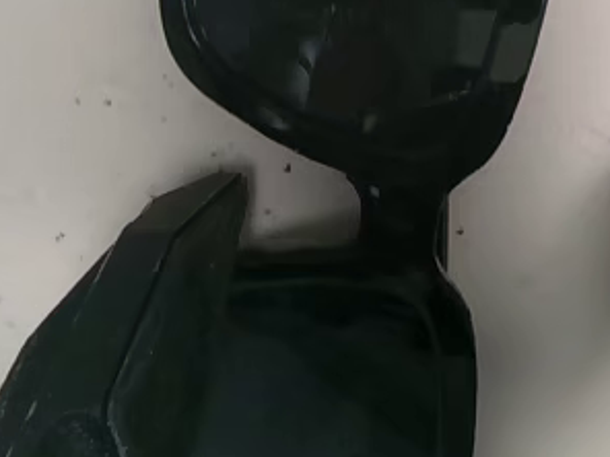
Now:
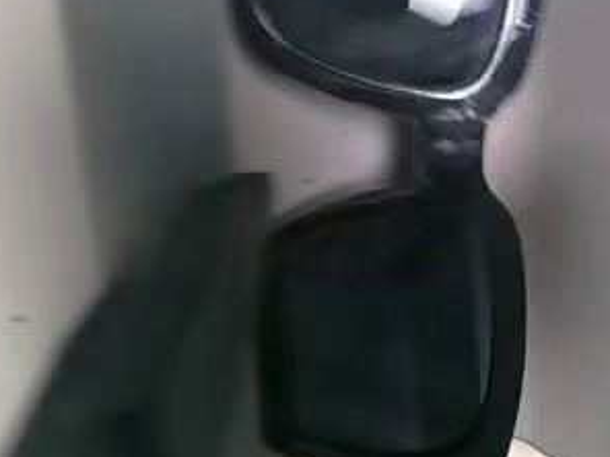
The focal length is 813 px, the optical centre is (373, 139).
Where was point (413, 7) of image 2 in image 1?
moved
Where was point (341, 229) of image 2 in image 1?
moved
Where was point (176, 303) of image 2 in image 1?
on the gripper
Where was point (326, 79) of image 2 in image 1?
moved
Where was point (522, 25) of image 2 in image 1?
moved
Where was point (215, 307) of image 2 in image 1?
on the gripper
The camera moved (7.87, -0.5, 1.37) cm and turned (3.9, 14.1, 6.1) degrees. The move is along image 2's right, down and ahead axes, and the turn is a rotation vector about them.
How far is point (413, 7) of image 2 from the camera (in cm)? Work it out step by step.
In image 1: it moved, so can't triangulate
Estimated depth ≈ 12.9 cm
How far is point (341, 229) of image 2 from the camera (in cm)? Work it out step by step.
In image 1: it moved, so can't triangulate
Estimated depth ≈ 13.5 cm
